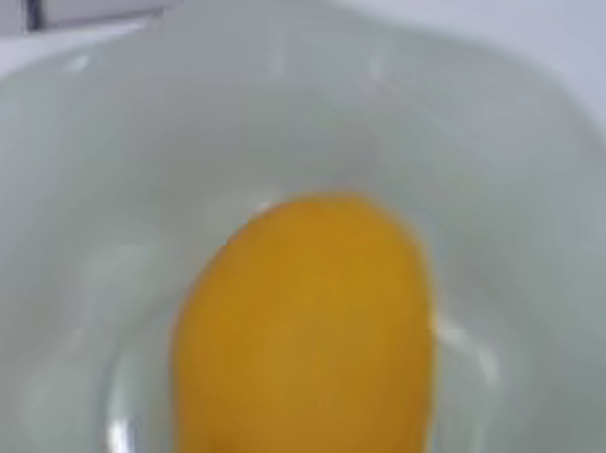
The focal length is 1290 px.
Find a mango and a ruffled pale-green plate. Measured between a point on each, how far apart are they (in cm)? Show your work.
Mango: pixel (304, 420), depth ≈ 30.5 cm
Ruffled pale-green plate: pixel (11, 269), depth ≈ 32.9 cm
Difference across the image ≈ 8.0 cm
Depth difference = 32.9 - 30.5 = 2.4 cm
Distance = sqrt(difference across the image^2 + depth difference^2) = sqrt(8.0^2 + 2.4^2) = 8.4 cm
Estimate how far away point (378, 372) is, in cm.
30.8
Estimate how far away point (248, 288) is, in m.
0.319
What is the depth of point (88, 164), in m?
0.330
